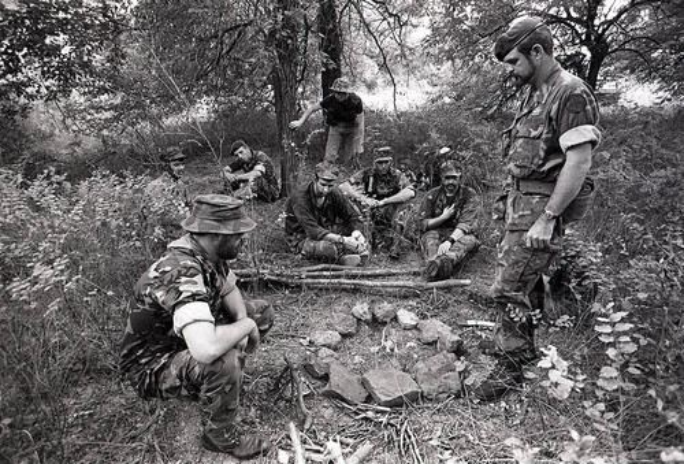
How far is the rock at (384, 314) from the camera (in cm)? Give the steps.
Opposite edges: (372, 312), (396, 312)
Actual size ~ 21.2 cm
Apparent size = 396 - 372 = 24 px
Focal length ~ 400 px
Distance = focal length * actual size / apparent size = 400 * 21.2 / 24 = 353.3 cm
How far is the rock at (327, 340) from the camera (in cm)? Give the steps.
Opposite edges: (309, 336), (342, 341)
Actual size ~ 27.0 cm
Apparent size = sqrt((342 - 309)**2 + (341 - 336)**2) = 33 px
Distance = focal length * actual size / apparent size = 400 * 27.0 / 33 = 327.3 cm
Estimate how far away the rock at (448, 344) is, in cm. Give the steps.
Opposite edges: (436, 343), (463, 343)
Actual size ~ 20.7 cm
Apparent size = 463 - 436 = 27 px
Distance = focal length * actual size / apparent size = 400 * 20.7 / 27 = 306.7 cm
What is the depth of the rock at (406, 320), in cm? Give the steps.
Opposite edges: (396, 319), (419, 319)
Actual size ~ 20.0 cm
Apparent size = 419 - 396 = 23 px
Distance = focal length * actual size / apparent size = 400 * 20.0 / 23 = 347.8 cm
